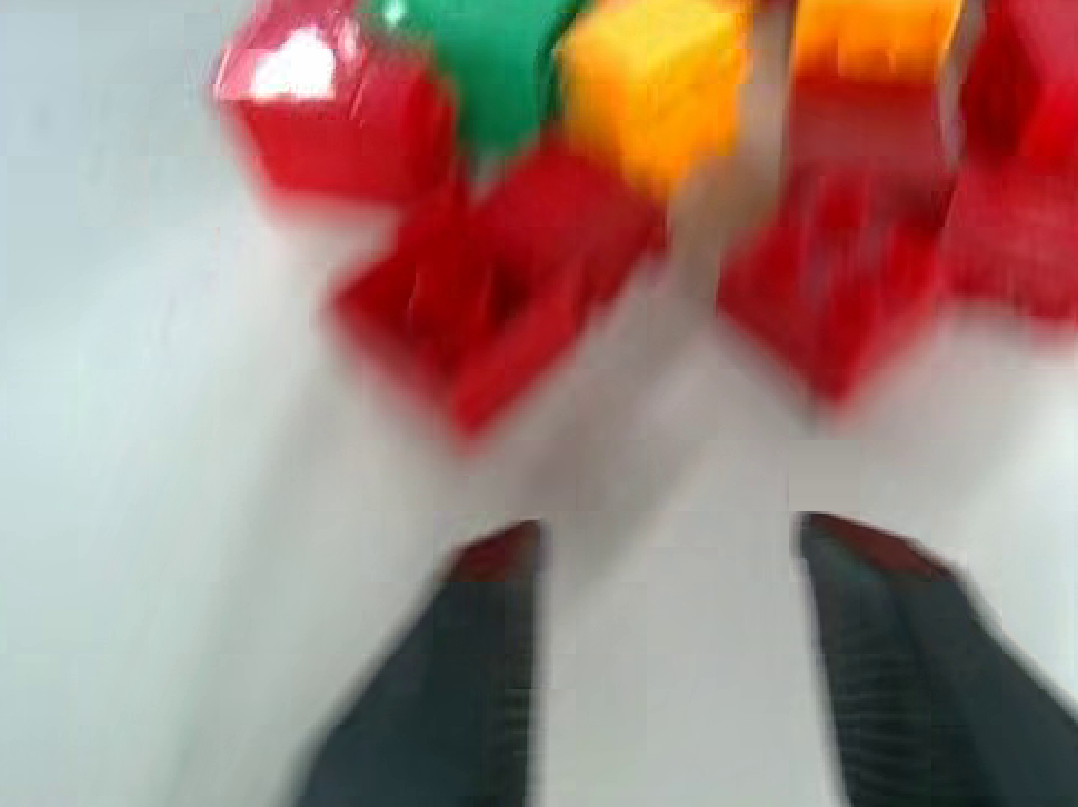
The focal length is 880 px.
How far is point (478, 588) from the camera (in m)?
0.08
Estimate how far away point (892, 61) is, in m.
0.18
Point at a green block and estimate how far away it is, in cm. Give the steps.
Pixel: (492, 10)
Edge pixels: (371, 27), (555, 61)
Span in the image = sqrt((555 - 371)^2 + (61 - 27)^2) = 187 px
Physical span ≈ 3.6 cm
Depth = focal length * physical span / span in the image = 880 * 3.6 / 187 = 16.9 cm
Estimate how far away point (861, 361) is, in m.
0.15
